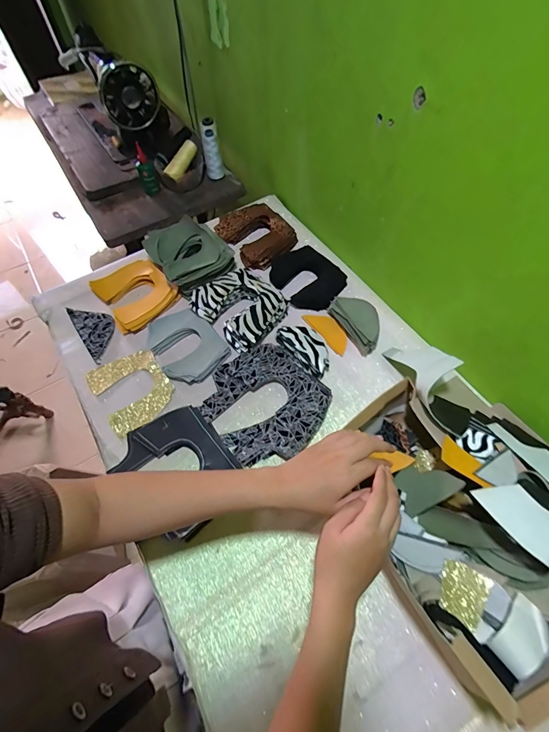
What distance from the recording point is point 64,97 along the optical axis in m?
1.238

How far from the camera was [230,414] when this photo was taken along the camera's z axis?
1.960 feet

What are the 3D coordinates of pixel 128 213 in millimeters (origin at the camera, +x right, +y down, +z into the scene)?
(-372, -389, 878)

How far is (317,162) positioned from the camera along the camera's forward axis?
69.5 centimetres

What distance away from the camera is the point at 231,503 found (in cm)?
36.9

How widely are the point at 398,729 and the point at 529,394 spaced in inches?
18.38

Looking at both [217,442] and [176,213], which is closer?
[217,442]

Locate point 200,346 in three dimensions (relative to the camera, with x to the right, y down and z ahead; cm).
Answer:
(-14.0, -3.7, 65.5)

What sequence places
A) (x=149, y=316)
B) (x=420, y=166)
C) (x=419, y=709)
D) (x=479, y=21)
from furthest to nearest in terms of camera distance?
(x=149, y=316)
(x=420, y=166)
(x=419, y=709)
(x=479, y=21)

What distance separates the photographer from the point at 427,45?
1.353 ft

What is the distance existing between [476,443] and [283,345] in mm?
354

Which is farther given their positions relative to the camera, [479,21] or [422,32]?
[422,32]

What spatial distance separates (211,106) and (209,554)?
3.572ft

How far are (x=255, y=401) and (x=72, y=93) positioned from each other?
4.475 ft

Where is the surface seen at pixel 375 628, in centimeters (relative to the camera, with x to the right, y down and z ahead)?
(13.0, 33.7, 44.4)

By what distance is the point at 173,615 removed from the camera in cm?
45.8

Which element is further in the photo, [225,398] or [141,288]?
[141,288]

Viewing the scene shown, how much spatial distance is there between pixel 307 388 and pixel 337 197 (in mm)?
392

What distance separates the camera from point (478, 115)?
1.312 feet

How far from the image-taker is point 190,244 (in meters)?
0.739

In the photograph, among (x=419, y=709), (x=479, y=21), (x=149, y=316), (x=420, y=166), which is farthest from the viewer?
(x=149, y=316)

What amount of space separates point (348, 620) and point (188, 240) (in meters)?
0.701

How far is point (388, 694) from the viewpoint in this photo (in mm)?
411
